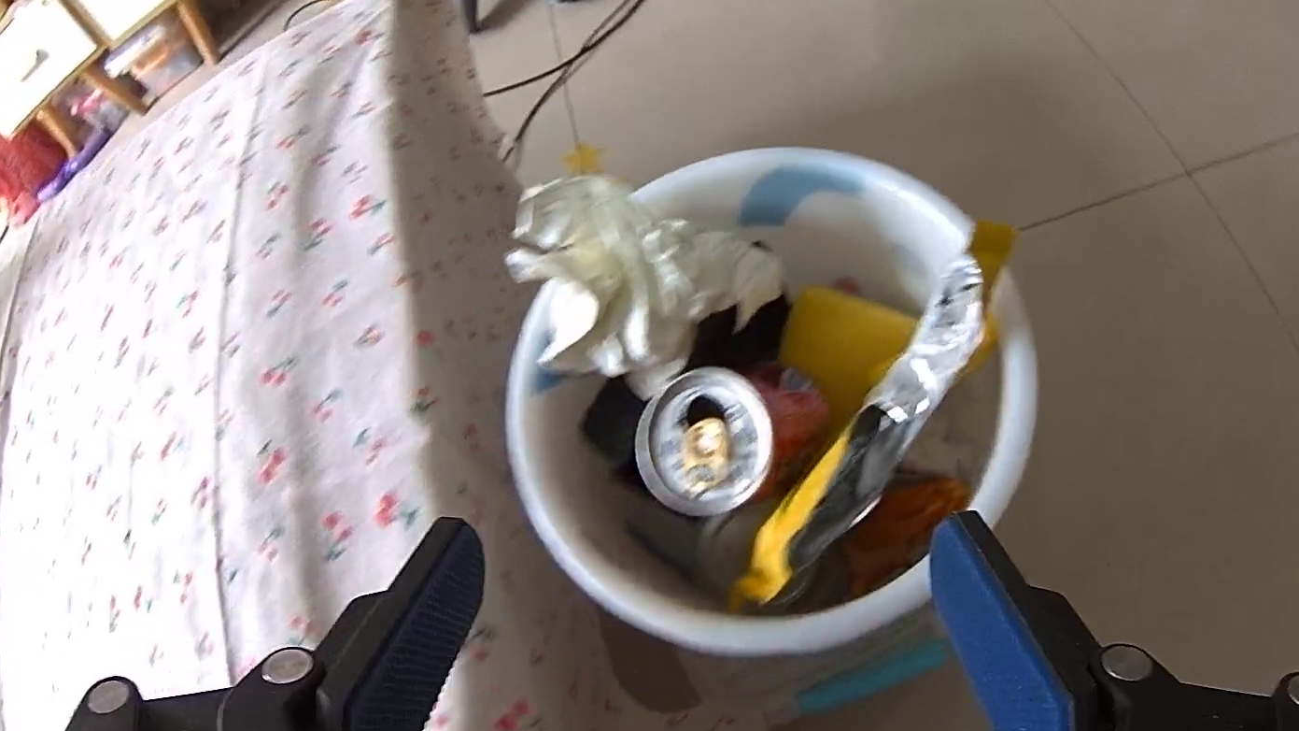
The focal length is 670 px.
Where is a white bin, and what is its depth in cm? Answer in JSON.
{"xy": [836, 213], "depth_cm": 27.6}
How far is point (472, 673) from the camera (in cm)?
18.7
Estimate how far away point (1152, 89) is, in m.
0.598
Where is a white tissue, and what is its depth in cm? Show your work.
Location: (633, 280)
Endpoints: (592, 371), (663, 219)
Size in pixels = sqrt((663 - 592)**2 + (371 - 219)**2) = 168 px
True size ~ 6.1 cm
Depth = focal length * true size / size in pixels = 670 * 6.1 / 168 = 24.3 cm
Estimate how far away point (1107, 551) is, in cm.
41.1
